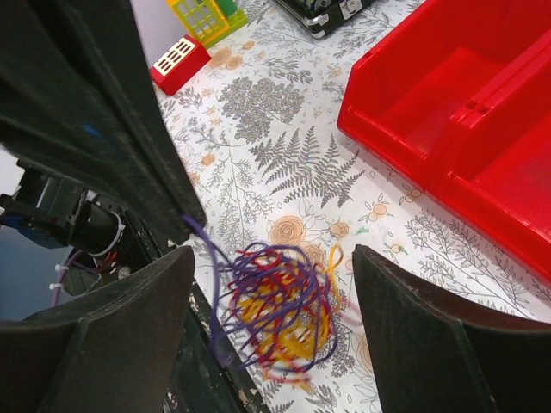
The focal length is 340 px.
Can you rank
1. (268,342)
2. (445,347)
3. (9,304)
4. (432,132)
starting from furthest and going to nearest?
(9,304), (432,132), (268,342), (445,347)

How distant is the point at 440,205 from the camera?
284 mm

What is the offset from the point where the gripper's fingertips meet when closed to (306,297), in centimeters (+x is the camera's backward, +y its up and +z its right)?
(-16.3, -6.1, 2.9)

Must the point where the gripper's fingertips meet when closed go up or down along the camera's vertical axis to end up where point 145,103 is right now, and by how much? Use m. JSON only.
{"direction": "up", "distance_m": 0.052}

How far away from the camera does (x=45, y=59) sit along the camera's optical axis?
0.084 metres

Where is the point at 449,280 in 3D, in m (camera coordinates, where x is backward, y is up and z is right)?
(-0.276, -0.058, 0.143)

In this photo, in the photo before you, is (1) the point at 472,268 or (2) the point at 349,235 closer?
(1) the point at 472,268

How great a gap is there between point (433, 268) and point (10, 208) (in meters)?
0.407

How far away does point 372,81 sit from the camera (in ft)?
1.085

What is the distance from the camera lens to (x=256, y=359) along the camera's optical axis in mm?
315

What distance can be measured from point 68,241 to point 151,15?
0.459m

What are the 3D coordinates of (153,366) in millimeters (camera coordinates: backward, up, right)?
(-100, -47, -37)

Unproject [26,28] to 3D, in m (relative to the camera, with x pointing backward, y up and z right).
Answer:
(-0.081, 0.044, -0.060)

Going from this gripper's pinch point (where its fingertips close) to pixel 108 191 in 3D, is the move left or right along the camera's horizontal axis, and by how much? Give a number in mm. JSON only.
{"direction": "left", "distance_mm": 61}

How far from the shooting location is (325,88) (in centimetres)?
43.2

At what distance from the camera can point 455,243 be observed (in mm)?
287

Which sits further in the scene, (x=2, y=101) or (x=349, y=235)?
(x=349, y=235)

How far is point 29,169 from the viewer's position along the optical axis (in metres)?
0.358

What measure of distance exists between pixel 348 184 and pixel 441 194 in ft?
0.334

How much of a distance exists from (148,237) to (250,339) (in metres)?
0.217

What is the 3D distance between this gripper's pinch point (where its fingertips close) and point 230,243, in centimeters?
24.4

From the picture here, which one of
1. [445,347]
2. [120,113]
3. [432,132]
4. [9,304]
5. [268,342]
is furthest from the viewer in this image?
[9,304]

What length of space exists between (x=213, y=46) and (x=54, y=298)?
477 mm

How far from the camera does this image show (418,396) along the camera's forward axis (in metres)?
0.080

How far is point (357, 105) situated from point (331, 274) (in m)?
0.170

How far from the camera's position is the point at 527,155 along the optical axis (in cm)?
29.2

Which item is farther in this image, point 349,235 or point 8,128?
point 349,235
